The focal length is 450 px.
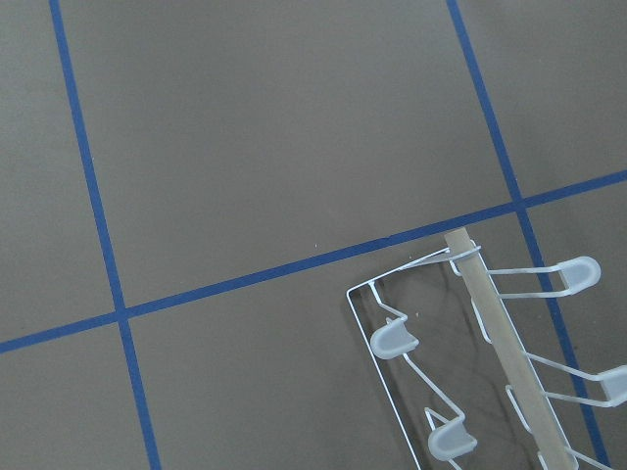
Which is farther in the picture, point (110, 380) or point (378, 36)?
point (378, 36)

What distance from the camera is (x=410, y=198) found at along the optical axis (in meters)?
0.451

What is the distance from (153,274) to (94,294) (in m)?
0.061

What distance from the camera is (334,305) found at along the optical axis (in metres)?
0.441

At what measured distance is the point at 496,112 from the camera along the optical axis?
0.458m

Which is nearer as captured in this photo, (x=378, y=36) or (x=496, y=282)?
(x=496, y=282)

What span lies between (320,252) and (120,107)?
25.5 centimetres

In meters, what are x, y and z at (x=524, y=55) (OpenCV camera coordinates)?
(0.215, -0.185, 0.463)

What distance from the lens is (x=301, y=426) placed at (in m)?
0.430

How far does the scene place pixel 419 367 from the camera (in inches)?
17.04

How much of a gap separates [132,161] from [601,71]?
48.4 cm

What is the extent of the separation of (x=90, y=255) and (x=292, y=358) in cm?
22.5

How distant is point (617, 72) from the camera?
459 mm

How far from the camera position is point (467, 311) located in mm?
437

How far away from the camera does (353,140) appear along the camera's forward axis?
458mm

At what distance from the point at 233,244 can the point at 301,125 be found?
13.8cm

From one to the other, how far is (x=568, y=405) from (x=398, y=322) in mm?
259

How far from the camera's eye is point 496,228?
1.462 feet

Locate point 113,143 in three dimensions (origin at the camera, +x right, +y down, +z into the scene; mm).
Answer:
(-205, -96, 464)

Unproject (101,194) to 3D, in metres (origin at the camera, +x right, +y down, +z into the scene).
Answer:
(-0.214, -0.043, 0.459)

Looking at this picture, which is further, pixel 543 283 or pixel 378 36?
pixel 378 36
